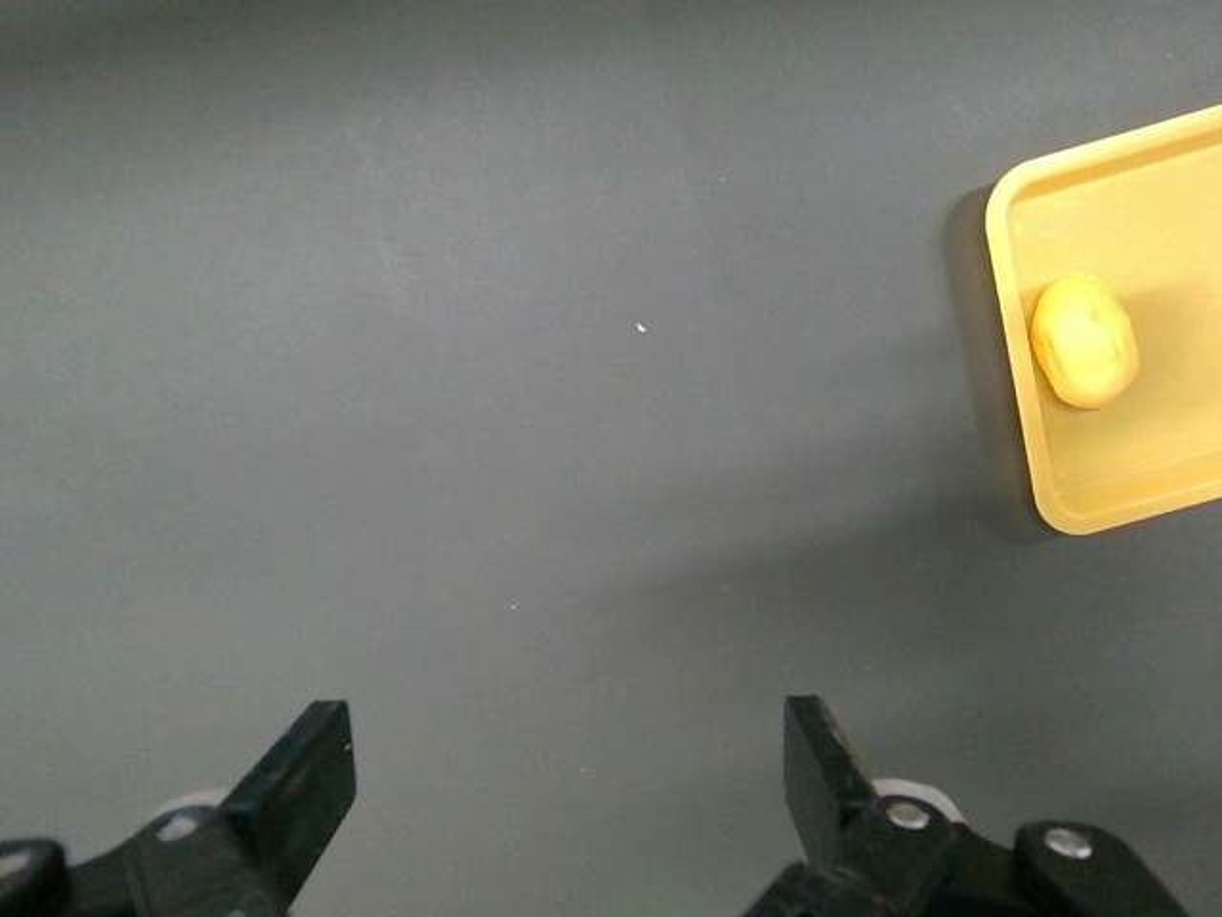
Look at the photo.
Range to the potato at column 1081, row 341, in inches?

Around 18.7in

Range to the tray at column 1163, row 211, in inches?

Around 20.2in

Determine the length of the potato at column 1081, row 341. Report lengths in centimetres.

Around 8.7cm

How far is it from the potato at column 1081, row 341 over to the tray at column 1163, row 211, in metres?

Around 0.134m

